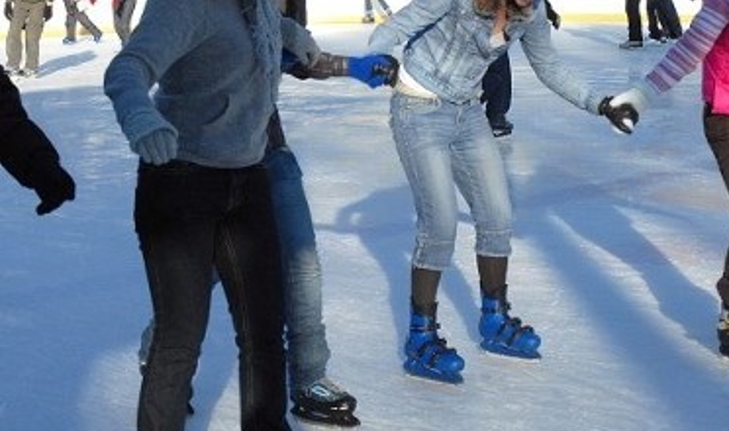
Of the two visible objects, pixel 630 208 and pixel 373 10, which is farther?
pixel 373 10

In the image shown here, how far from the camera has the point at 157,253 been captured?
10.8 ft

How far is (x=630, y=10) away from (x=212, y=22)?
47.1 ft

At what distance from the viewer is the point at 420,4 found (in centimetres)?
460

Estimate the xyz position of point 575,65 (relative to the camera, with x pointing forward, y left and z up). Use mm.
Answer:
(15000, -1891, 1347)

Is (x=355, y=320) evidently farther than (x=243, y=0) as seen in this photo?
Yes

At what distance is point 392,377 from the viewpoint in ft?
16.0

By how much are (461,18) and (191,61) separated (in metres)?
1.45

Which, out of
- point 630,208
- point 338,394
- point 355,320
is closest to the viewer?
point 338,394

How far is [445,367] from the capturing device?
15.6 ft

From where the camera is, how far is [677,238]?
6.90 m

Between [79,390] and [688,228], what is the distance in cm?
324

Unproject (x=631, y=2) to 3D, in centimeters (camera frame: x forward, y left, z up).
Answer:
(1739, -279, 222)

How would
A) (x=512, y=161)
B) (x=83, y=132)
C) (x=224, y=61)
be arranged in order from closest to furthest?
(x=224, y=61) → (x=512, y=161) → (x=83, y=132)

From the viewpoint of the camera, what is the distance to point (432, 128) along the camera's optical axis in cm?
466

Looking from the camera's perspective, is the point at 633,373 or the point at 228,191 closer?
the point at 228,191

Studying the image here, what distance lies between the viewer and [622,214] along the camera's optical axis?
748 centimetres

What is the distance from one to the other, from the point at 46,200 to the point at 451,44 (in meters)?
1.61

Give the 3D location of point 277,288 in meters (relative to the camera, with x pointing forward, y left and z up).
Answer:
(3.48, 0.18, -0.15)

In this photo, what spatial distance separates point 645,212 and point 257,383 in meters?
4.30

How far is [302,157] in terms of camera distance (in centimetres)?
965

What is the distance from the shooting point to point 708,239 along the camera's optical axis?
6.85 m

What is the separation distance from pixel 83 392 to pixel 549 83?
1.60 m
